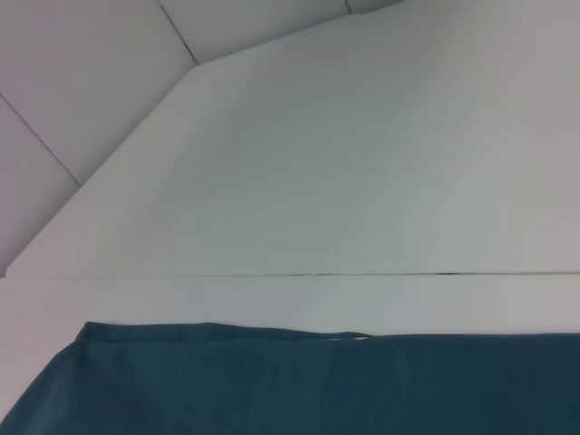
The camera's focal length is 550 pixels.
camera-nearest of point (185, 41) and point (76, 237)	point (76, 237)
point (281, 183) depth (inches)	25
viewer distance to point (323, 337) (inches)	17
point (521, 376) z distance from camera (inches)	13
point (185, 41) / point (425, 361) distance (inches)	39
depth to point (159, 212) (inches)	29
